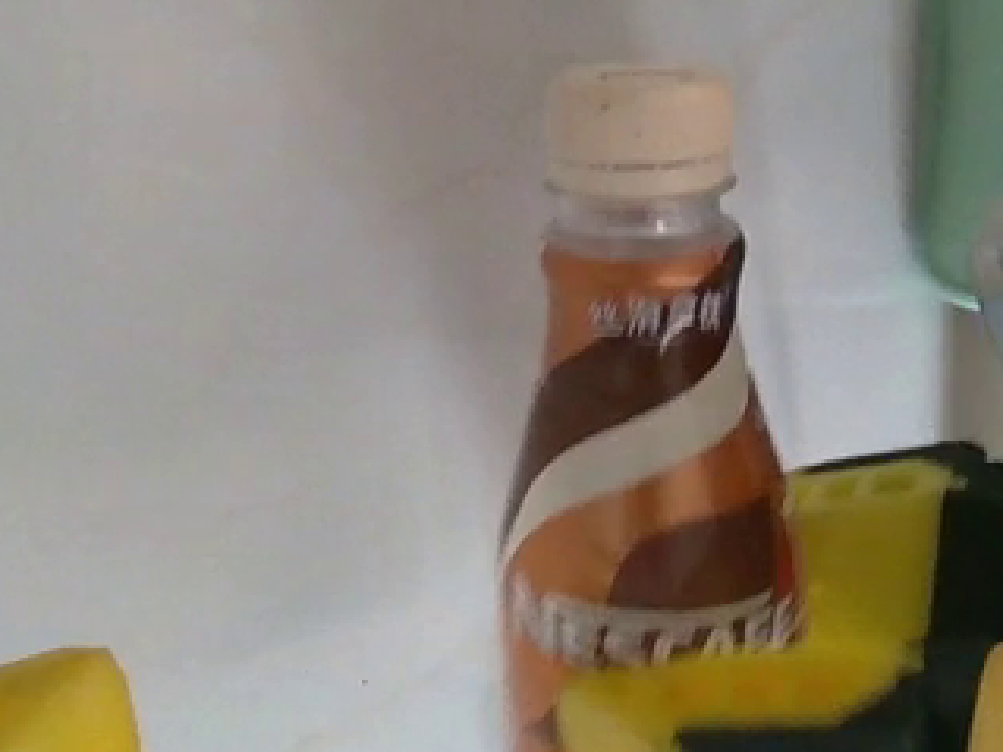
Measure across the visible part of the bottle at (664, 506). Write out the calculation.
Physical size ≈ 5.0 cm
Edges: (507, 506), (781, 506)
Size in pixels = 781 - 507 = 274 px
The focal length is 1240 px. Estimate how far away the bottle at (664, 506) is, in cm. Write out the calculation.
Distance from the camera = focal length · physical size / size in pixels = 1240 · 5.0 / 274 = 22.6 cm
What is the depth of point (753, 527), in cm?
21.8
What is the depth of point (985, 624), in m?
0.232
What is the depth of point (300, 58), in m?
0.291
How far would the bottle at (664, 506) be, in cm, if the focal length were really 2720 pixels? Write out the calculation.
Distance from the camera = focal length · physical size / size in pixels = 2720 · 5.0 / 274 = 49.6 cm
